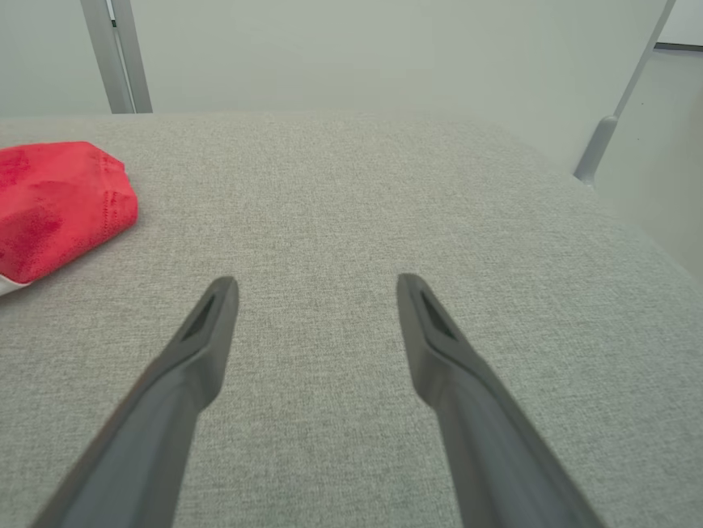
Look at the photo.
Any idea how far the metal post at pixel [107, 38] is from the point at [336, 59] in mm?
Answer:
Around 392 mm.
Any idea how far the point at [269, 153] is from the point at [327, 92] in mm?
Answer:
Around 474 mm.
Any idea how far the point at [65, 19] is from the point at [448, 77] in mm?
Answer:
Around 677 mm.
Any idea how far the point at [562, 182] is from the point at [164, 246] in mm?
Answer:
Around 345 mm.
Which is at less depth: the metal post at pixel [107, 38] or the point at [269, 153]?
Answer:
The point at [269, 153].
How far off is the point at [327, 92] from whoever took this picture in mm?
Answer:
Around 752 mm.
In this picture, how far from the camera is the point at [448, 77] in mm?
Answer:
Around 785 mm.
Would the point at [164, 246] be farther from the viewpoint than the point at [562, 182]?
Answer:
No.
